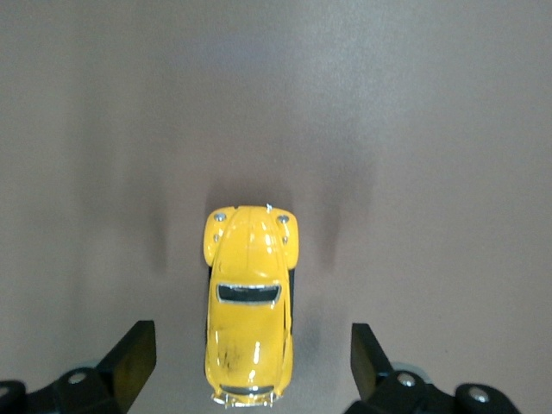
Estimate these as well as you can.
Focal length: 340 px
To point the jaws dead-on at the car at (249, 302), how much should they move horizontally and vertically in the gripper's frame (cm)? left: 0.2 / up: 2.0
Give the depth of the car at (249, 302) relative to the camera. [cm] 14.7
